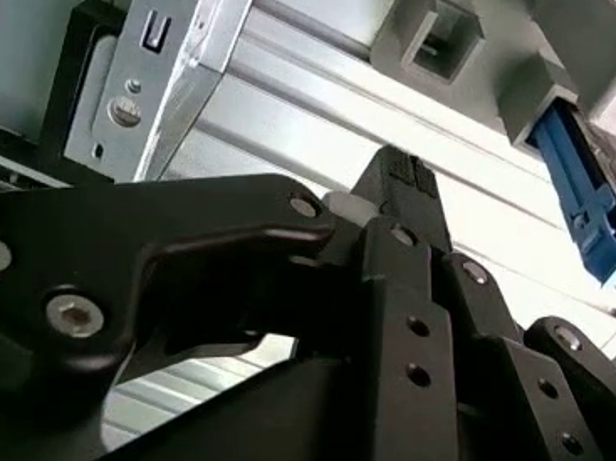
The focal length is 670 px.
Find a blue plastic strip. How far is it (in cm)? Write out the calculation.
Position in the image: (584, 200)
Endpoints: (563, 207), (609, 186)
Apparent size = √((609 − 563)² + (207 − 186)²) = 51 px
Physical size ≈ 2.1 cm
Distance = focal length × physical size ÷ apparent size = 670 × 2.1 ÷ 51 = 27.6 cm
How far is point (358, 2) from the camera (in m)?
0.339
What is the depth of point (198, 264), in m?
0.096
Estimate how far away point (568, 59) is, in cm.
26.2
